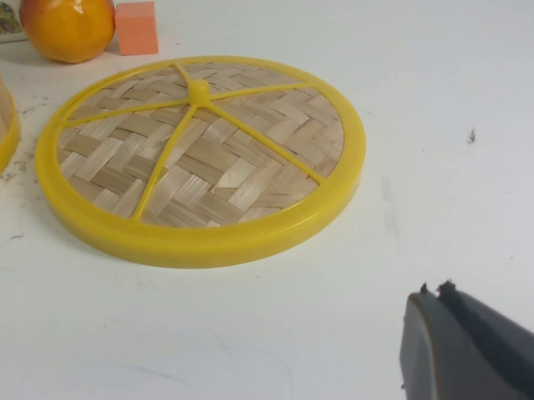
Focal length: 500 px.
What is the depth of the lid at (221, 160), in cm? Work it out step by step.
Actual size ≈ 21.2 cm
Opposite edges: (36, 167), (363, 156)
Apparent size = √((363 - 36)² + (167 - 156)²) = 327 px
Distance = focal length · actual size / apparent size = 500 · 21.2 / 327 = 32.4 cm
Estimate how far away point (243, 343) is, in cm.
25.2
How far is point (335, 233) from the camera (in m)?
0.302
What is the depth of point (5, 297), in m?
0.279
